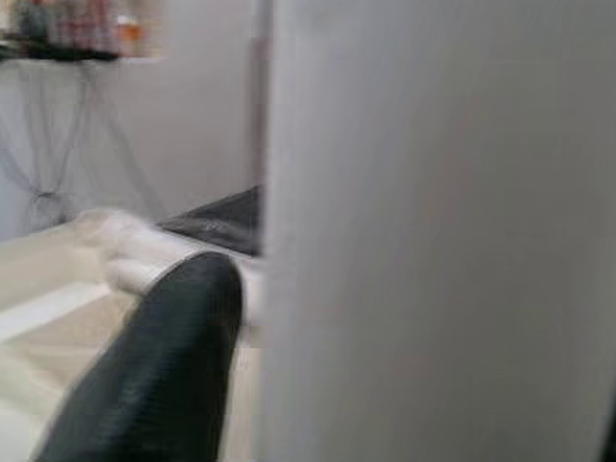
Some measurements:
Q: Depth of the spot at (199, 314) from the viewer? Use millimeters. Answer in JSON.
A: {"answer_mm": 76}
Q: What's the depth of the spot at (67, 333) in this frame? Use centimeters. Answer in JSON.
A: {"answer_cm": 38.9}
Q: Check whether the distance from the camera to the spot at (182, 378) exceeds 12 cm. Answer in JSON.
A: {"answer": false}
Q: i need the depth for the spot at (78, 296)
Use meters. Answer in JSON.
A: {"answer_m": 0.444}
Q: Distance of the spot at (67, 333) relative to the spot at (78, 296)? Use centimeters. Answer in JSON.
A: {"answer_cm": 6.0}
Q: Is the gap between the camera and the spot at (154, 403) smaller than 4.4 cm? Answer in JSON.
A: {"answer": false}
